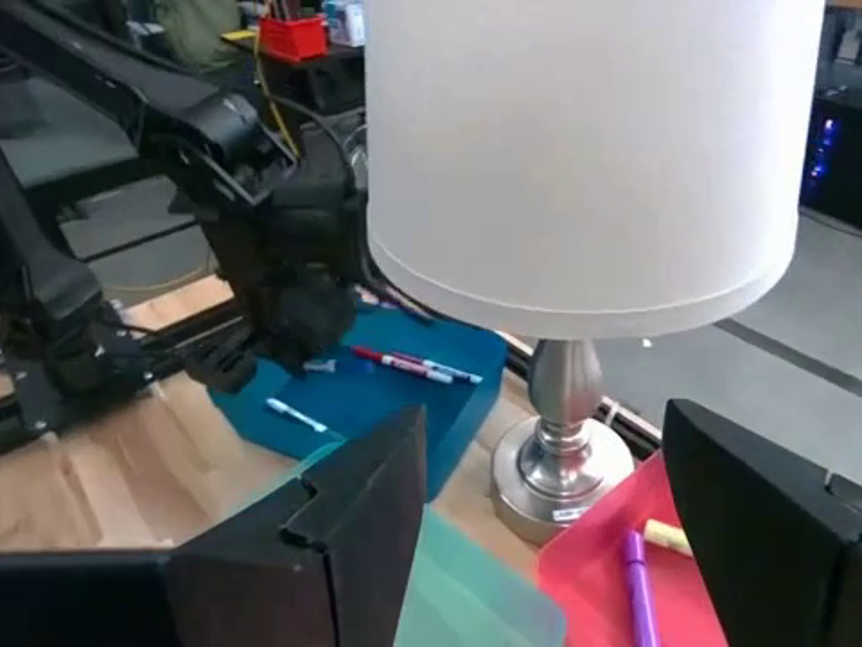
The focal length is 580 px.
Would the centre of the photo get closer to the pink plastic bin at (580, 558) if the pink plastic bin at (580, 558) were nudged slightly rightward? No.
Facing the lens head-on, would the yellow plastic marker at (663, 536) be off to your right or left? Left.
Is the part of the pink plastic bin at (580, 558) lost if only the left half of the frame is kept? Yes.
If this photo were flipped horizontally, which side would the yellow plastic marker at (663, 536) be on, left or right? Left.
